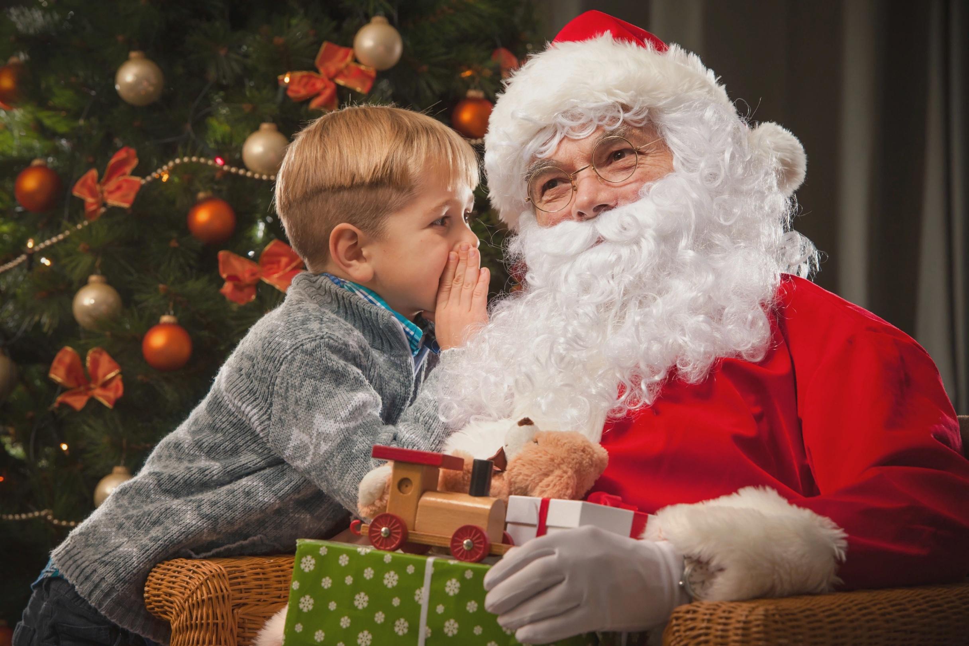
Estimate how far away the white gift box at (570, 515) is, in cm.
117.8
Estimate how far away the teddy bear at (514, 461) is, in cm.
128.0
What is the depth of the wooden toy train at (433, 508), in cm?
117.0
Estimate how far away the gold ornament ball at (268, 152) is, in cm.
249.2
